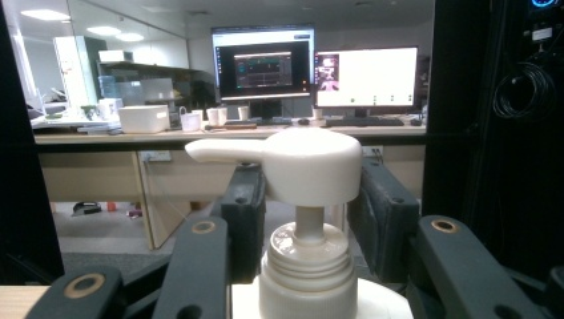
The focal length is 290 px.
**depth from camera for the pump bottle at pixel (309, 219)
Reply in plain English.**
In this image, the depth of the pump bottle at pixel (309, 219) is roughly 0.09 metres.

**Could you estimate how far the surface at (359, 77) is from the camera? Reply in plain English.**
The surface at (359, 77) appears at a camera distance of 1.75 metres.

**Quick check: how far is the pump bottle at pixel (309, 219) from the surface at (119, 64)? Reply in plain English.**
The distance separating the pump bottle at pixel (309, 219) and the surface at (119, 64) is roughly 5.09 metres.

